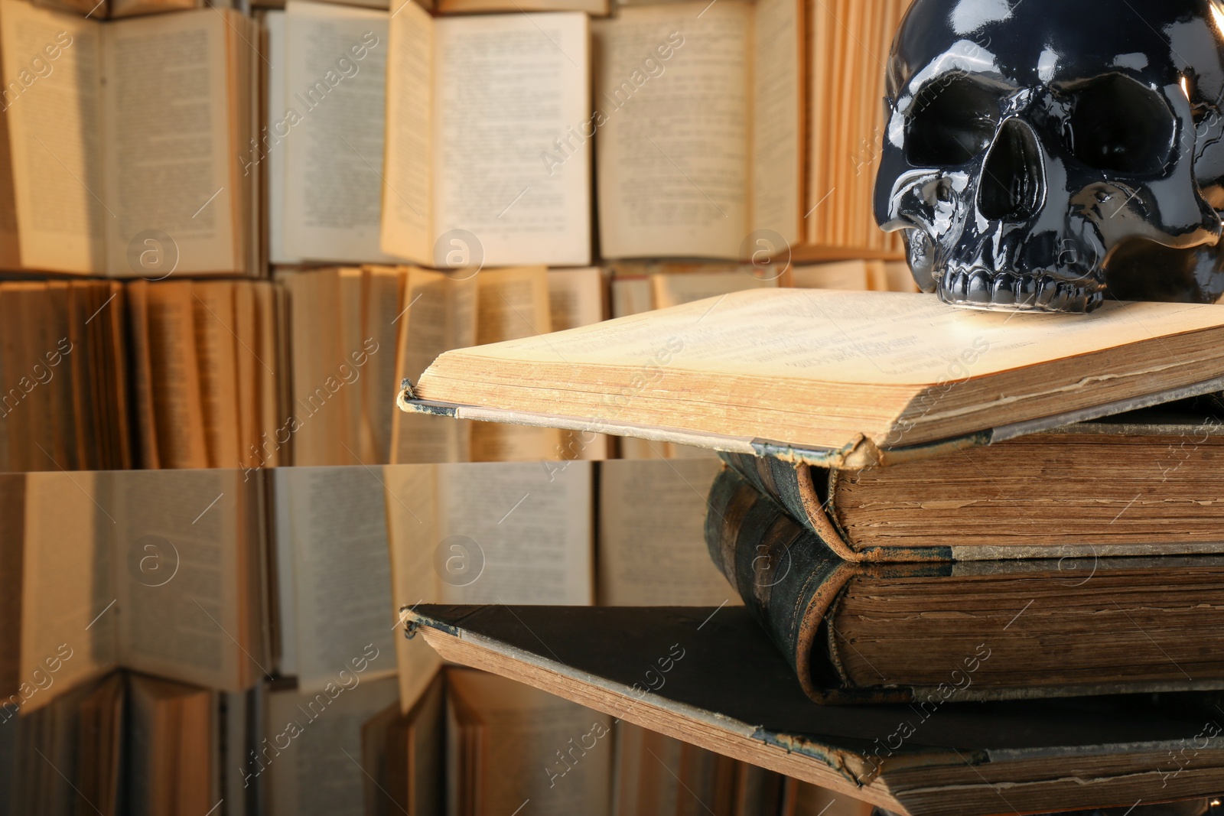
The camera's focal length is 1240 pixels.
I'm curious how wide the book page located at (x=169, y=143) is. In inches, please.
4.3 in
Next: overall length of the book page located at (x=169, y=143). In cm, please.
19.7 cm
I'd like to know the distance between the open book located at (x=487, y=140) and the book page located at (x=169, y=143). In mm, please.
249 mm
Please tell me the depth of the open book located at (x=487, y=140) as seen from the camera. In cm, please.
102.4 cm
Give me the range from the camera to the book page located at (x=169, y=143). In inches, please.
37.7 in
